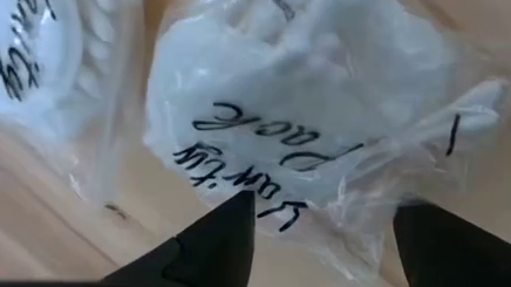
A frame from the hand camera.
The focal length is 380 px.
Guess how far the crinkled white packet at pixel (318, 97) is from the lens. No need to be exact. ~8 cm
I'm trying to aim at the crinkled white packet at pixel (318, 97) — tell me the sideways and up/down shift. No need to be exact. 0 cm to the left, then 4 cm up
